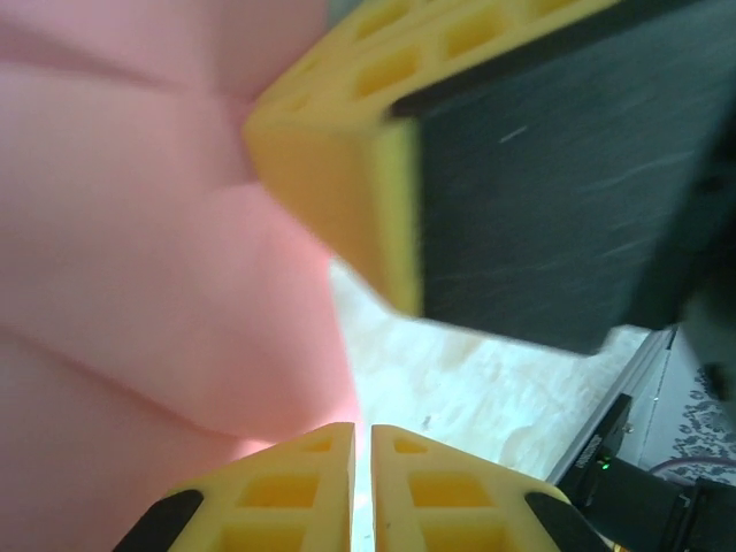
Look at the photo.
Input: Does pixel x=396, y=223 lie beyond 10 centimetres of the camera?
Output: no
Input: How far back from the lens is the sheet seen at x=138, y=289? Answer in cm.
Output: 7.6 centimetres
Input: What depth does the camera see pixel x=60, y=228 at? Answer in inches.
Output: 2.6 inches
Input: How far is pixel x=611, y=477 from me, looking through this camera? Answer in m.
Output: 0.343 metres
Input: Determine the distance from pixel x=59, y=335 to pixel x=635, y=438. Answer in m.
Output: 0.675 metres
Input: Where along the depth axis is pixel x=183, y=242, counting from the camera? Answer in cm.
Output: 8.0 centimetres
